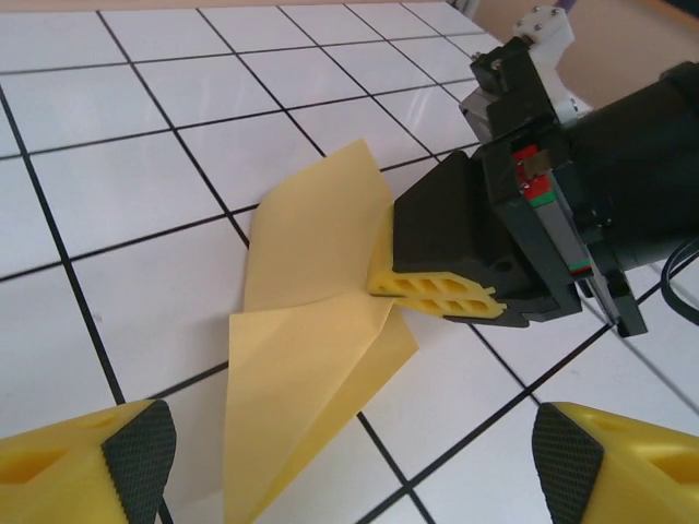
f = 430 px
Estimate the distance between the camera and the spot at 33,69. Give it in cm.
34.4

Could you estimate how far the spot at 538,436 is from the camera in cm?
9.2

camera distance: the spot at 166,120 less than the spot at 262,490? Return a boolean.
False

